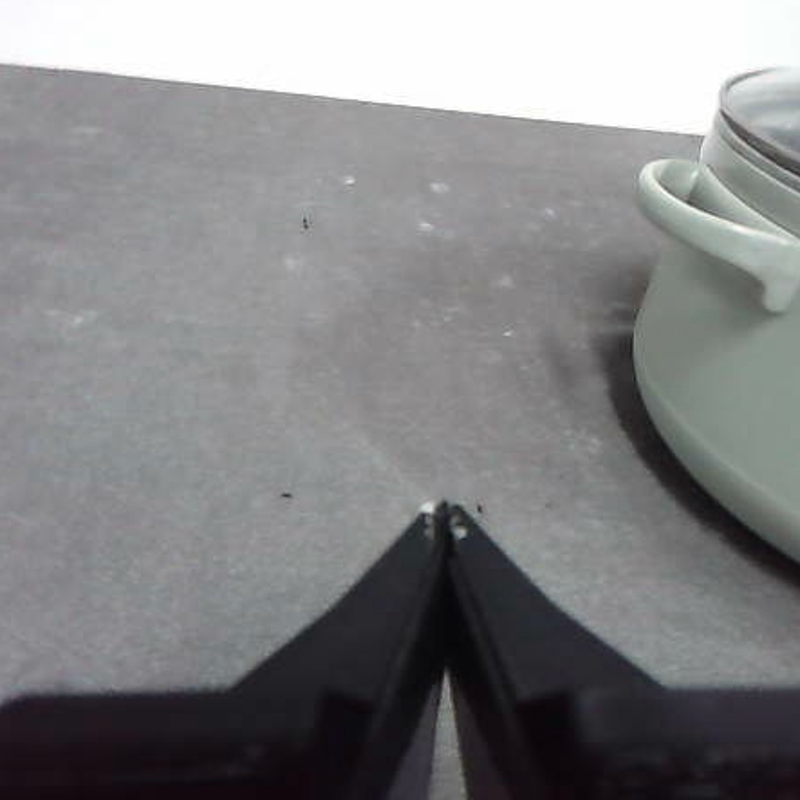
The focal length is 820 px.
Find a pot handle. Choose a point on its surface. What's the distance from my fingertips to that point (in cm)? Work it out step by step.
Where the fingertips would meet: pixel (442, 533), depth ≈ 13.3 cm
Pot handle: pixel (748, 241), depth ≈ 24.9 cm
Ahead = object depth − fingertip depth = 24.9 − 13.3 = 11.6 cm
Right of the fingertips ≈ 9.2 cm
Down from the fingertips ≈ -6.5 cm
Total distance = √(ahead² + right² + down²) = √(11.6² + 9.2² + (-6.5)²) = 16.2 cm
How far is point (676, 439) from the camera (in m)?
0.317
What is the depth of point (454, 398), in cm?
36.9
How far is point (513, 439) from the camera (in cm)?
34.9
